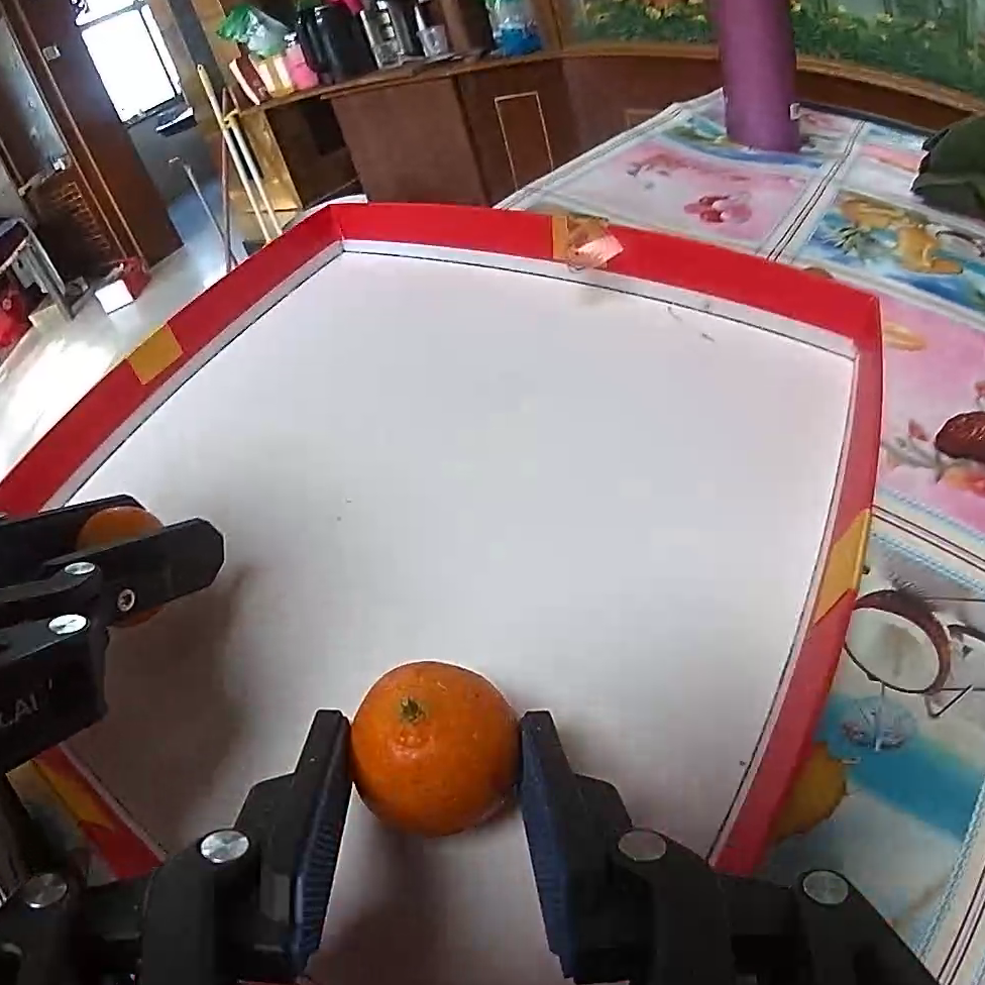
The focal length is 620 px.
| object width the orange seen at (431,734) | 3.0 cm. |
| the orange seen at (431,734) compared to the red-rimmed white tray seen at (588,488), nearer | The orange. |
